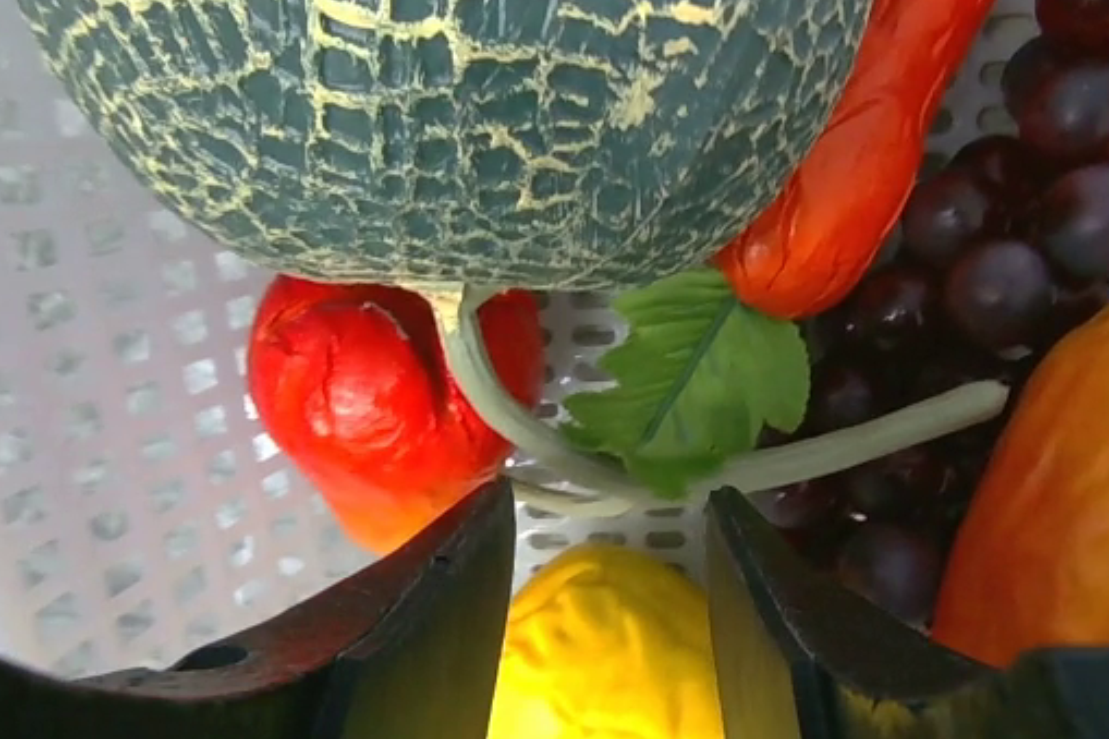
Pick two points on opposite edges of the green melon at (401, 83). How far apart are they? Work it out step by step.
True size ≈ 9.4 cm
Edges: (64, 83), (842, 83)
Apparent size = 842 - 64 = 778 px
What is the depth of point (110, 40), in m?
0.09
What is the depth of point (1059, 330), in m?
0.15
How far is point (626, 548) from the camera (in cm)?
21.2
